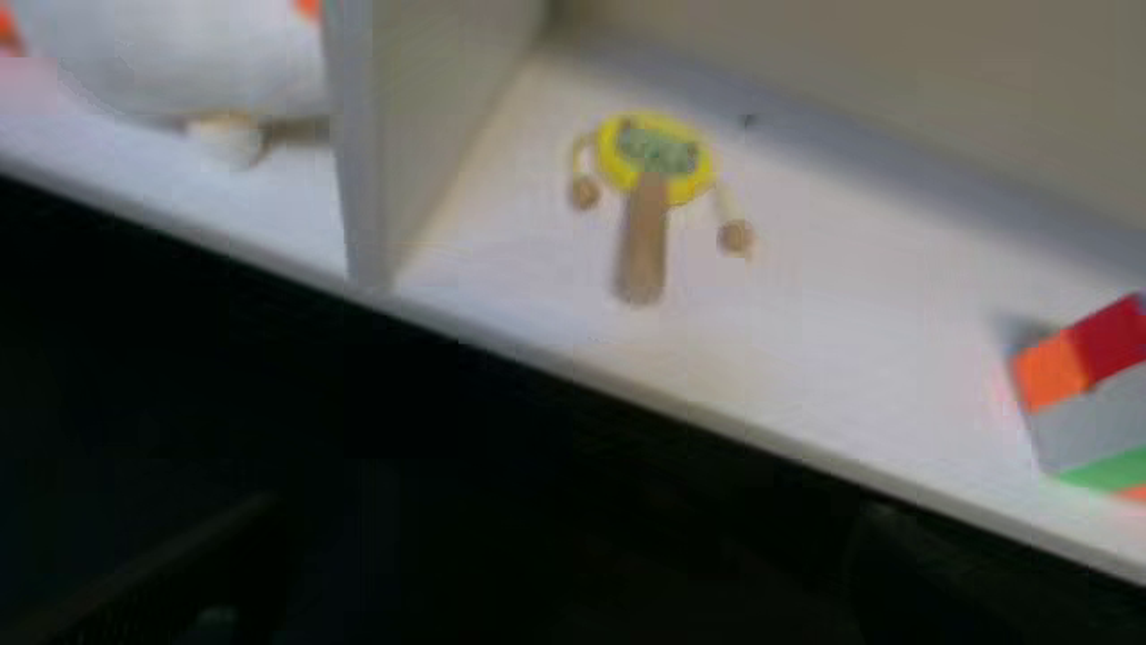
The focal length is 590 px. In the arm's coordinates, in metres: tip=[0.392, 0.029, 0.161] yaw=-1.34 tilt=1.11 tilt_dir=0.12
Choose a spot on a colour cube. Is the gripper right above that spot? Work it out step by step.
Colour cube: at (1089, 411)
Where the gripper would land: (485, 626)
Error right in the image ≈ 0.189 m
Error up in the image ≈ 0.061 m
Image right, in the arm's axes = (cos(yaw), sin(yaw)) = (cos(-1.34), sin(-1.34)) = (0.229, -0.973)
Image up, in the arm's axes = (-sin(yaw), cos(yaw)) = (0.973, 0.229)
Move = error right · image right + error up · image up = 0.189 · (0.229, -0.973) + 0.061 · (0.973, 0.229) = (0.103, -0.170) m
Goal = tip + move = (0.392, 0.029) + (0.103, -0.170) = (0.495, -0.141) m
Length of the move = √(0.103² + (-0.170)²) = 0.199 m
Lined up (within 0.02 m)? 0.199 ≥ 0.02, so no
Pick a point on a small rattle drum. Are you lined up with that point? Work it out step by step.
Small rattle drum: at (649, 189)
Where the gripper would land: (485, 626)
Error right in the image ≈ 0.040 m
Error up in the image ≈ 0.146 m
Image right, in the arm's axes = (cos(yaw), sin(yaw)) = (cos(-1.34), sin(-1.34)) = (0.229, -0.973)
Image up, in the arm's axes = (-sin(yaw), cos(yaw)) = (0.973, 0.229)
Move = error right · image right + error up · image up = 0.040 · (0.229, -0.973) + 0.146 · (0.973, 0.229) = (0.151, -0.005) m
Goal = tip + move = (0.392, 0.029) + (0.151, -0.005) = (0.543, 0.024) m
Length of the move = √(0.151² + (-0.005)²) = 0.151 m
Lined up (within 0.02 m)? 0.151 ≥ 0.02, so no
